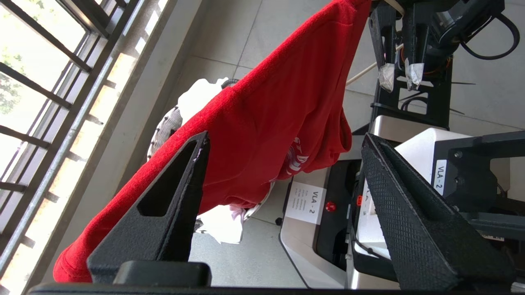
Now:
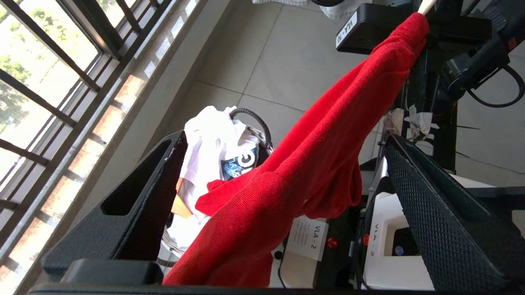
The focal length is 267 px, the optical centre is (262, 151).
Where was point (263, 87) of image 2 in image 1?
[258, 57]
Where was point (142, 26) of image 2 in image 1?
[127, 0]
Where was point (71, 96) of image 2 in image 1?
[63, 78]
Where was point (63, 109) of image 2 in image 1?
[57, 92]
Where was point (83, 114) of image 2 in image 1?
[77, 95]
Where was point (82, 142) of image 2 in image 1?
[80, 124]
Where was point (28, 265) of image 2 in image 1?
[44, 242]
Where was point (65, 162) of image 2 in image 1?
[66, 144]
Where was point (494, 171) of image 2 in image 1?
[496, 128]
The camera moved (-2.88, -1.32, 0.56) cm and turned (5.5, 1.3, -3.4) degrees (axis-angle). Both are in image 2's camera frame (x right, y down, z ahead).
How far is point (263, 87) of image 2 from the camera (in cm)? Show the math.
Same point in image 1: (258, 57)
Lens distortion: small
Corrected for the turn = (258, 57) rotated by (-5.5, -1.3, 3.4) degrees = (257, 85)
Disparity in x = 257 - 263 = -6 px, too small to triangulate
Estimated depth: about 123.3 cm
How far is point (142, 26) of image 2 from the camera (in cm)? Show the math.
Same point in image 1: (127, 0)
Lens distortion: small
Corrected for the turn = (127, 0) rotated by (-5.5, -1.3, 3.4) degrees = (134, 23)
Disparity in x = 134 - 142 = -8 px, too small to triangulate
Estimated depth: about 93.9 cm
